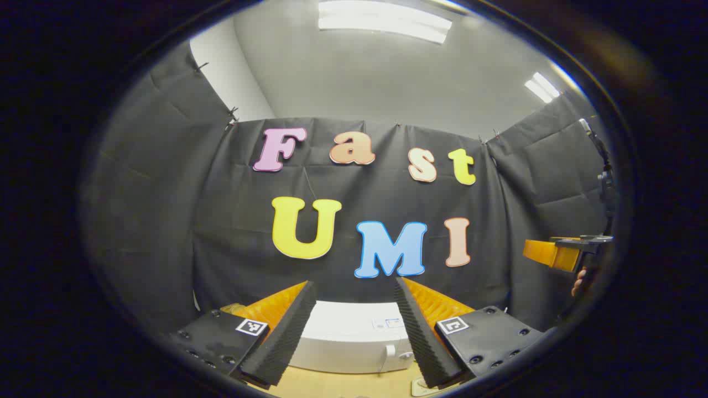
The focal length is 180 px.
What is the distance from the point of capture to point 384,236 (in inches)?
32.25

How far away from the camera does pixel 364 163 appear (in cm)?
96.7

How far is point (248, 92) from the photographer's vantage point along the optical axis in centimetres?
159.0

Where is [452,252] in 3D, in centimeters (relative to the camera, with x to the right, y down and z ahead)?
(51.7, 30.6, 80.1)

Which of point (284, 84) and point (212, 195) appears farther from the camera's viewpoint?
point (284, 84)

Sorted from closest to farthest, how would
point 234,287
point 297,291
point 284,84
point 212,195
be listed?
point 297,291, point 234,287, point 212,195, point 284,84

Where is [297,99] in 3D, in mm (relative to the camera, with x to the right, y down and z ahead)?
(-835, -1709, 2093)

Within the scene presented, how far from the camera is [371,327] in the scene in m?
0.396

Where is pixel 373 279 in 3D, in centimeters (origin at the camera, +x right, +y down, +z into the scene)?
(8.5, 41.0, 74.5)

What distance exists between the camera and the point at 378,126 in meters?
1.104

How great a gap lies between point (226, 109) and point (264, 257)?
1.218 meters

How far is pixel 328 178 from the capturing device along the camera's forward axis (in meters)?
0.916

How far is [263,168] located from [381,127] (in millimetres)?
814

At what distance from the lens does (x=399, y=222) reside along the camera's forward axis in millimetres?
857

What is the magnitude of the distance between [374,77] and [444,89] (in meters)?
0.911

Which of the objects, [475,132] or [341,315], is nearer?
[341,315]

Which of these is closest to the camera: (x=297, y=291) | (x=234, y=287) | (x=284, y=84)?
(x=297, y=291)

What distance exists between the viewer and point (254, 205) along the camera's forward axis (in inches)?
31.59

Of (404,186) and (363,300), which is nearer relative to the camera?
(363,300)

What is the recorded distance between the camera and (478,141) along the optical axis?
3.807 feet

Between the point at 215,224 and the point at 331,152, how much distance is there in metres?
0.787

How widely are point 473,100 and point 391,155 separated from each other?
1903 millimetres

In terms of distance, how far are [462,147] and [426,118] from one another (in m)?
1.326
